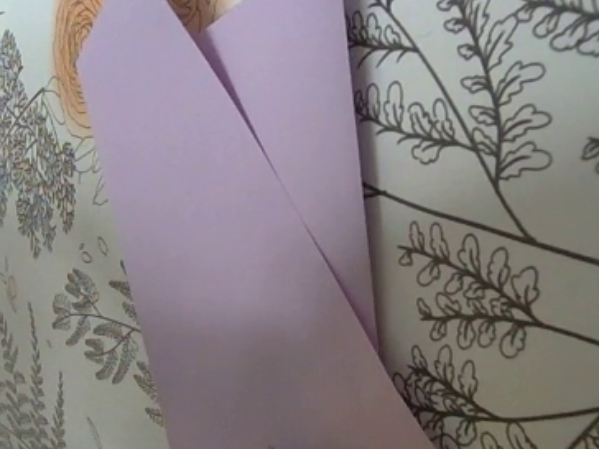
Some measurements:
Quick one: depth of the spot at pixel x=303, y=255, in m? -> That's 0.092 meters.
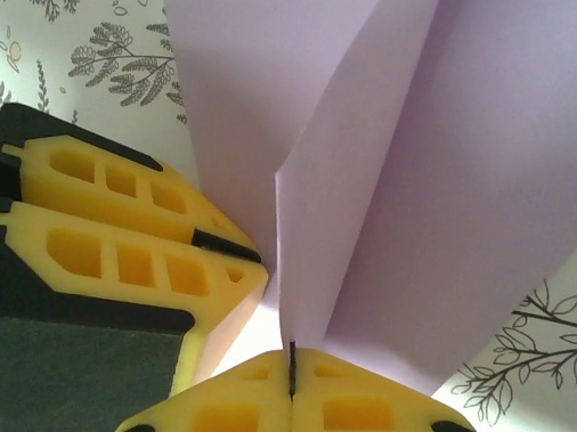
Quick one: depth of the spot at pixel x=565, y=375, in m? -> That's 0.091 meters.
